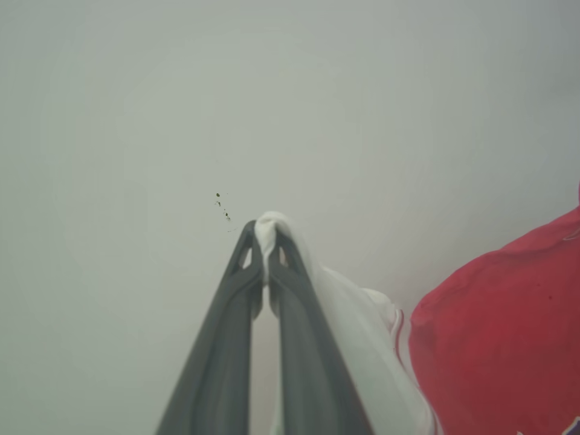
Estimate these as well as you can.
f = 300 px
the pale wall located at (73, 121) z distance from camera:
32 cm
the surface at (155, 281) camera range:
33 cm
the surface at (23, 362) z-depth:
29 cm
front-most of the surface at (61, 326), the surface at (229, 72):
the surface at (61, 326)
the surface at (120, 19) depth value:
33 cm
